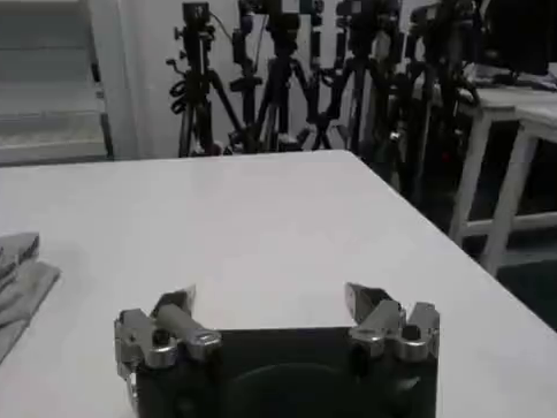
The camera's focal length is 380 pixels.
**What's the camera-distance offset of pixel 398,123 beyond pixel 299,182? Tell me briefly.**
Around 0.75 m deeper.

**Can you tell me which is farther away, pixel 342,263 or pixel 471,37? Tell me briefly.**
Looks like pixel 471,37.

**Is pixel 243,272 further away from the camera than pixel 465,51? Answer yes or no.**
No.

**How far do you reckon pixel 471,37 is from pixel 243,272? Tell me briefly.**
My estimate is 1.30 m.

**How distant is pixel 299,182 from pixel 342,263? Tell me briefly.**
It's about 0.22 m.

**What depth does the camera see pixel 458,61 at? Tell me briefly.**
1.29 m.

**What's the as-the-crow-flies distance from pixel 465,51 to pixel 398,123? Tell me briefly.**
Approximately 0.33 m.

